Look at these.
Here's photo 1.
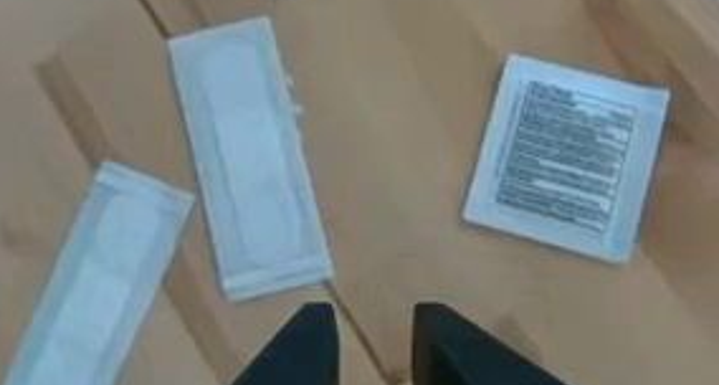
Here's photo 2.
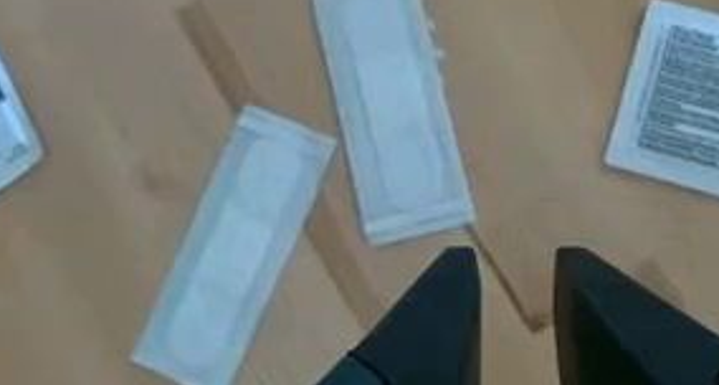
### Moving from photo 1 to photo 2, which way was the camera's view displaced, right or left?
left

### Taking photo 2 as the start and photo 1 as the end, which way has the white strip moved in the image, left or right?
left

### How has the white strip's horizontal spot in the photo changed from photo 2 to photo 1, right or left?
left

